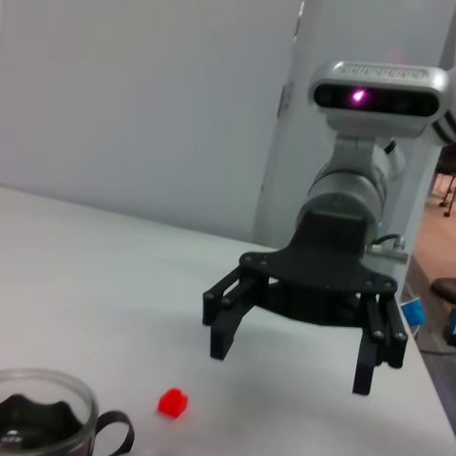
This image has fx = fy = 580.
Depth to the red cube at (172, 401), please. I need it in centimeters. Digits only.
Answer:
40.5
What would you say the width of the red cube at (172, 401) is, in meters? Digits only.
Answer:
0.019
